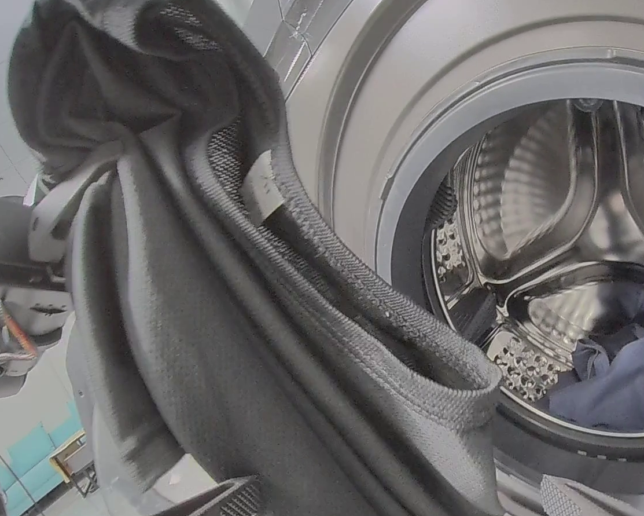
Comparing the drum at (623, 267) and the surface at (427, 198), the more distant object is the drum at (623, 267).
The estimated distance from the drum at (623, 267) to the surface at (308, 83) is 0.42 m.
Looking at the surface at (320, 120) and the surface at (394, 186), the camera sits closer to the surface at (394, 186).
Checking the surface at (619, 253) against the surface at (595, 372), the farther from the camera turns out to be the surface at (619, 253).
Depth-wise, of the surface at (425, 52) and the surface at (308, 83), the nearer is the surface at (425, 52).
The straight-line distance between the surface at (427, 198) and the surface at (595, 372) is 0.29 m.
